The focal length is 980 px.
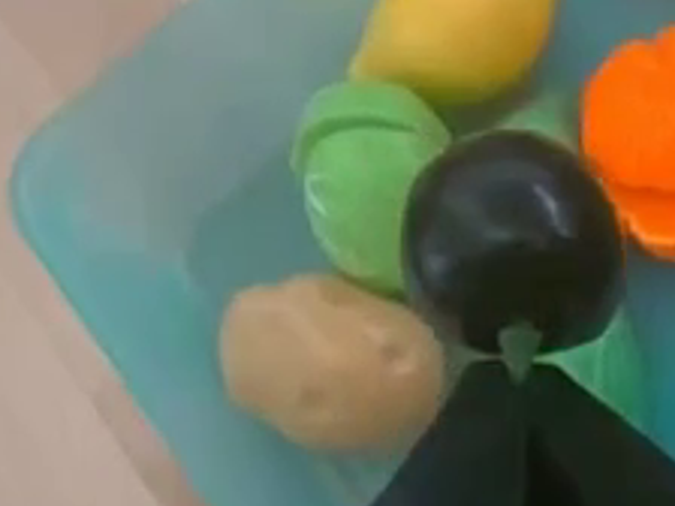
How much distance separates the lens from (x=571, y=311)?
0.111 m

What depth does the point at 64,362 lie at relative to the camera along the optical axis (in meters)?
0.300

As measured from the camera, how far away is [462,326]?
0.115 metres

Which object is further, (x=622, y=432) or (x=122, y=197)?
(x=122, y=197)

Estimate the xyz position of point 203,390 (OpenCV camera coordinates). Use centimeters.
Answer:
(-3.8, 3.9, 28.4)

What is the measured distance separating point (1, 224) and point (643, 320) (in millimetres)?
199

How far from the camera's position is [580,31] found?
0.272 m

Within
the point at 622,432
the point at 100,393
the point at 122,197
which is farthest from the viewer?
the point at 100,393

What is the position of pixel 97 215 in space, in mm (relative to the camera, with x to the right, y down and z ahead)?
(-60, -10, 253)

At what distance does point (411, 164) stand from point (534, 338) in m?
0.126

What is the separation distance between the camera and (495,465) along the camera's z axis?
3.00 inches

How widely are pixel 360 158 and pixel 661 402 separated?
99 mm

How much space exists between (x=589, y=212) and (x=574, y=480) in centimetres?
4.2

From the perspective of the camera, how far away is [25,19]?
13.22 inches

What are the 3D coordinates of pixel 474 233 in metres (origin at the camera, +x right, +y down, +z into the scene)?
(0.016, -0.002, 0.111)

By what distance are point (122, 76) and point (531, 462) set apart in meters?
0.182

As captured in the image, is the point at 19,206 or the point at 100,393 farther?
the point at 100,393

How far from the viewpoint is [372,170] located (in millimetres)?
236

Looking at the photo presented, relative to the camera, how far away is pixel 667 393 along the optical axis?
0.795 ft

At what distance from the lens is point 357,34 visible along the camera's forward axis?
0.275 meters

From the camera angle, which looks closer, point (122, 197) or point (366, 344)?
point (366, 344)

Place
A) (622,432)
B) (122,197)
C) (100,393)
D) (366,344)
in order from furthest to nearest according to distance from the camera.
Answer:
1. (100,393)
2. (122,197)
3. (366,344)
4. (622,432)
